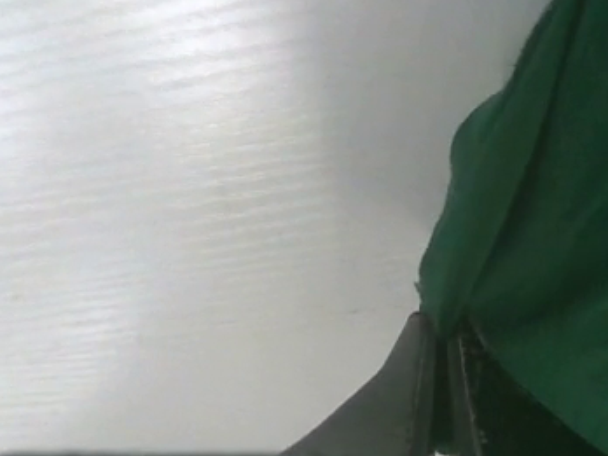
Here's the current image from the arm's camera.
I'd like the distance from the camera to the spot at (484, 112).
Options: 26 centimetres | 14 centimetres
14 centimetres
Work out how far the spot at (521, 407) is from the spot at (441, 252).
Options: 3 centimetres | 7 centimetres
7 centimetres
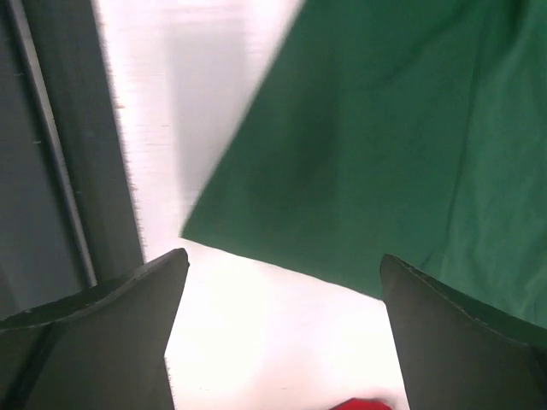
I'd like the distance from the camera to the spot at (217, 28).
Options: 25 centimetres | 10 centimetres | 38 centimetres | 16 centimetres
16 centimetres
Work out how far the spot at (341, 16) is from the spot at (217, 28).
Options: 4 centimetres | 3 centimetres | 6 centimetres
6 centimetres
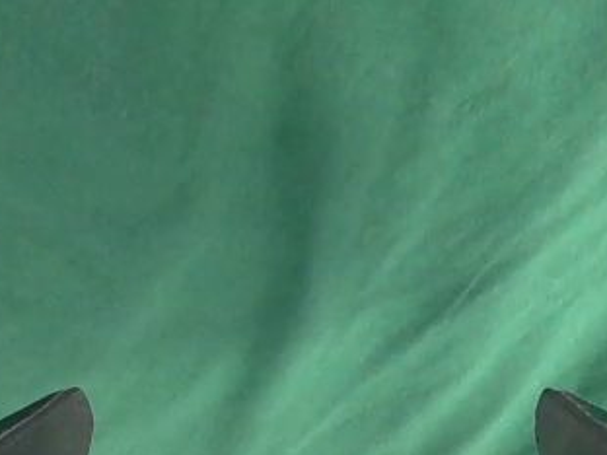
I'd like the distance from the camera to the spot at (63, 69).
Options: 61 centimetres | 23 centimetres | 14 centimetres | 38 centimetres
14 centimetres
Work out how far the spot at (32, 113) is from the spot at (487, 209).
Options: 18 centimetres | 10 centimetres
10 centimetres
